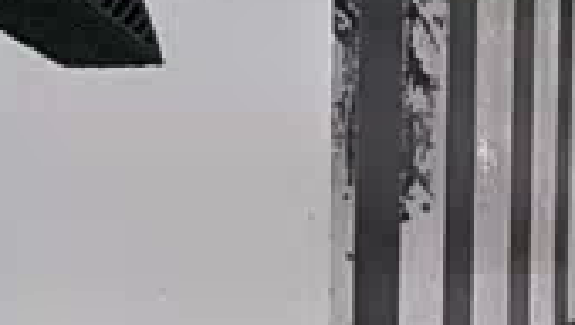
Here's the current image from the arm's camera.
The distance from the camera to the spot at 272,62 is 24.7 inches.
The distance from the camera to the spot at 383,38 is 96.7 inches.
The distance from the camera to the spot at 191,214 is 21.1 inches.
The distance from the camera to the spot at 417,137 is 104.8 inches.
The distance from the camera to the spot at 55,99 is 17.9 inches.
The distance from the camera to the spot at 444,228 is 113.1 inches.
